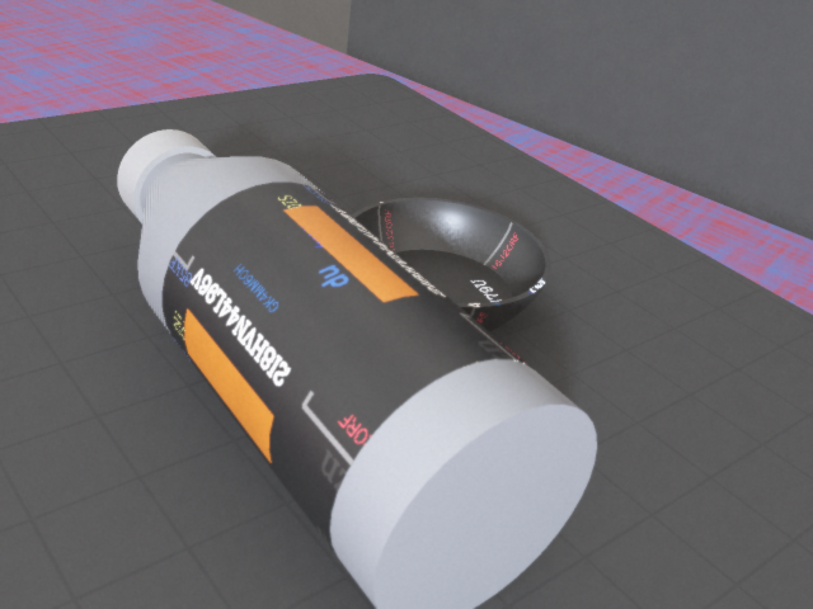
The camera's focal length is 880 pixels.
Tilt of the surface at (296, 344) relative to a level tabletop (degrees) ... 46
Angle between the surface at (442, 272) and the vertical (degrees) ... 90
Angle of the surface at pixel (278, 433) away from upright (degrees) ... 9
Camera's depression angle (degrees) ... 33
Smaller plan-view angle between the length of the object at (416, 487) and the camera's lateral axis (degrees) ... 55
